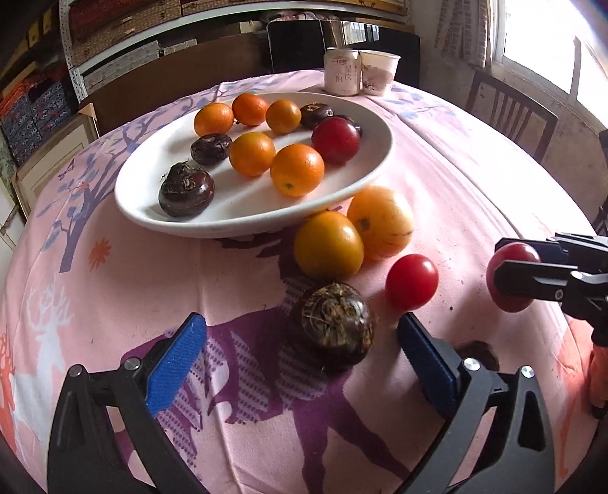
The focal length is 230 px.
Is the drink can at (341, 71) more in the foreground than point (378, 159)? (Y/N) N.
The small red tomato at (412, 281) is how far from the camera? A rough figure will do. That's 10 cm.
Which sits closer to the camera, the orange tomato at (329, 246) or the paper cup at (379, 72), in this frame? The orange tomato is closer to the camera.
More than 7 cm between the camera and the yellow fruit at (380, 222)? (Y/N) Y.
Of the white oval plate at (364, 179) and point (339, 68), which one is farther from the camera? That would be point (339, 68).
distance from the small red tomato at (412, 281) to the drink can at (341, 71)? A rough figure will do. Looks like 37 cm.
